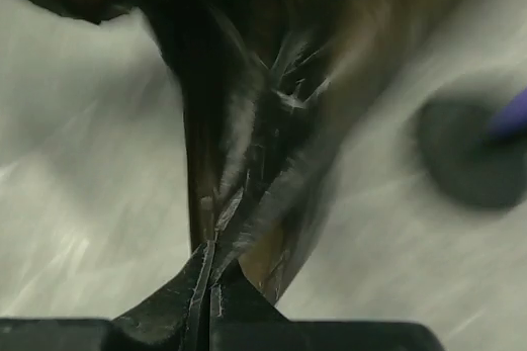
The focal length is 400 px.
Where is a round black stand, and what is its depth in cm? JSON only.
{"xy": [484, 175], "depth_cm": 33.0}
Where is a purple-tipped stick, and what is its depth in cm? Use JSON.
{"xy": [524, 111], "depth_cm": 27.1}
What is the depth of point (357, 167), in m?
0.336
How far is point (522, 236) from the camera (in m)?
0.336
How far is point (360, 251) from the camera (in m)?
0.329
